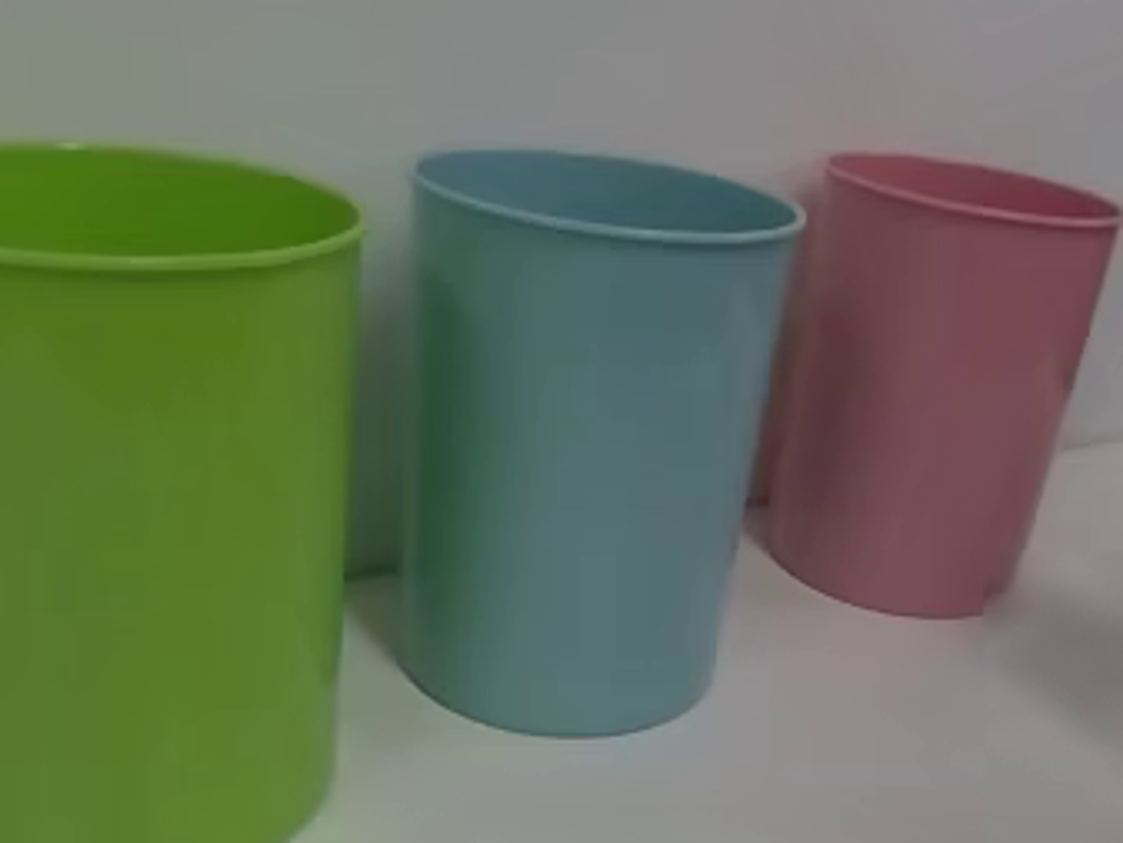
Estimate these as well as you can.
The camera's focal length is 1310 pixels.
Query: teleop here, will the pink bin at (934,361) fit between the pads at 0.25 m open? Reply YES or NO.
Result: YES
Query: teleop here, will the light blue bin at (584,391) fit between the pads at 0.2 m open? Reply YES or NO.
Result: YES
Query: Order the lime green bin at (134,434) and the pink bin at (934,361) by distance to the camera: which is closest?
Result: lime green bin
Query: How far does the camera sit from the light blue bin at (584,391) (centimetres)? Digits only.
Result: 46.6
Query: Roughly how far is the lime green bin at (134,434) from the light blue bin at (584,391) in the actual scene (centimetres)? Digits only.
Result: 15.8
